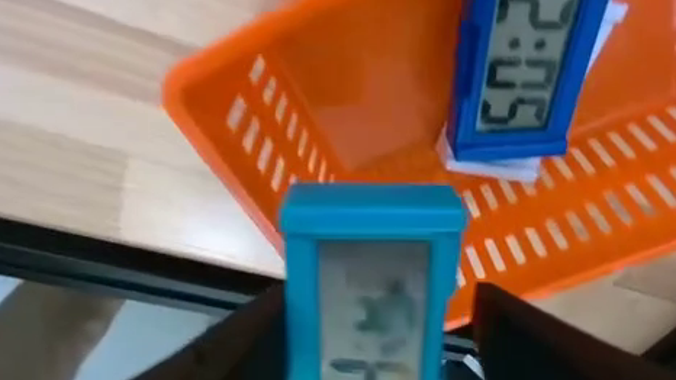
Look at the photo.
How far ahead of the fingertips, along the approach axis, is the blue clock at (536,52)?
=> I'd say 0.049 m.
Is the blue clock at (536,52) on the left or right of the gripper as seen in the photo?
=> Going by the photo, right.
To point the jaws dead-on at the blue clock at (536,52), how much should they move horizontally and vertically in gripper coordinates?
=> Move the gripper 0.045 m to the right and 0.054 m up.
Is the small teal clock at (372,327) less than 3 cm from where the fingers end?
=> yes
